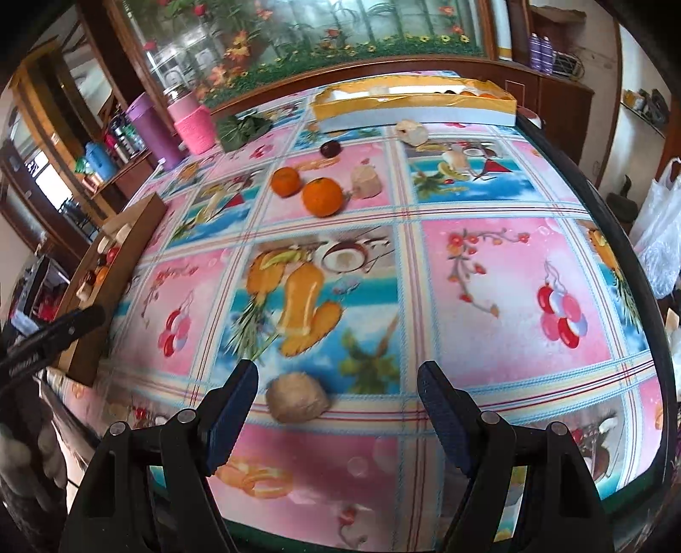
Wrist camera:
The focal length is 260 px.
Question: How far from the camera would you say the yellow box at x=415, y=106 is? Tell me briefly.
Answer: Roughly 27 cm from the viewpoint.

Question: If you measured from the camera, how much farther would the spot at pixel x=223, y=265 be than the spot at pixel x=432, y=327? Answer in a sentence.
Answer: Depth difference is 8 cm.

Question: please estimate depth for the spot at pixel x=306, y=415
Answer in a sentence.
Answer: I'd estimate 12 cm.

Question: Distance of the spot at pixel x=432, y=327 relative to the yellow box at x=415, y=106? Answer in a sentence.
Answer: I'd say 30 cm.

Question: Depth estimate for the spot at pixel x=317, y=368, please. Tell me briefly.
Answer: Maybe 15 cm.

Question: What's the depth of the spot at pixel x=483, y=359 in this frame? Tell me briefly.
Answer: Around 12 cm.

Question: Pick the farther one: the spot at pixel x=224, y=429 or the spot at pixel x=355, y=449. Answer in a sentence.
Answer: The spot at pixel x=355, y=449 is farther.

